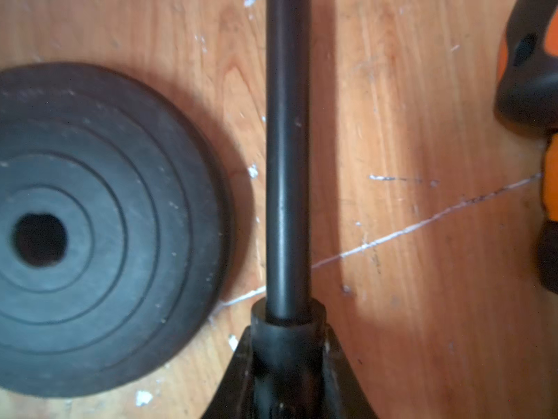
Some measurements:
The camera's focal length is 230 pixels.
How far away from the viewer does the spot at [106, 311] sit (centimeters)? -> about 8.0 centimeters
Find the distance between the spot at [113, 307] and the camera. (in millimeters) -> about 80 millimeters
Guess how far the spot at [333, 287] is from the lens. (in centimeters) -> about 10.3 centimeters
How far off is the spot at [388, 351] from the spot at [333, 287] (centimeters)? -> about 3.8 centimeters
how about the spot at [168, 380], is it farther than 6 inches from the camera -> no
